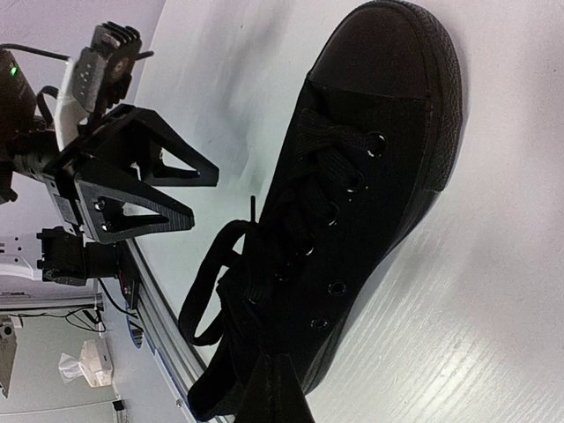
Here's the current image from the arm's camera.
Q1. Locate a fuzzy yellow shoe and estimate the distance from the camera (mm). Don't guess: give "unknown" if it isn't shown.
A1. unknown

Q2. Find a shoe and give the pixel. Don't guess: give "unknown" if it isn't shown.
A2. (352,203)

